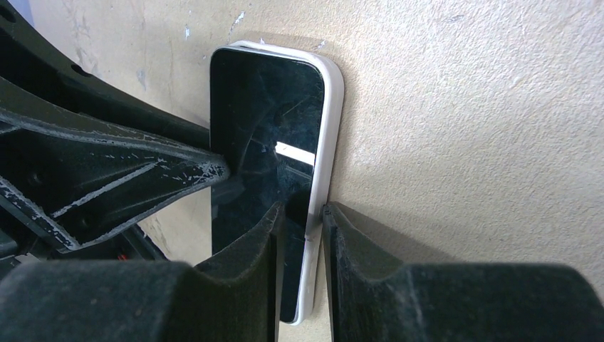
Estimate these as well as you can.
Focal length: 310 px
**How far must I translate sideways so my jaws align with the phone at (276, 83)?**
left by 0.013 meters

**What is the depth gap between the gripper fingertips and the phone at (276, 83), along the approach direction only?**
0.037 meters

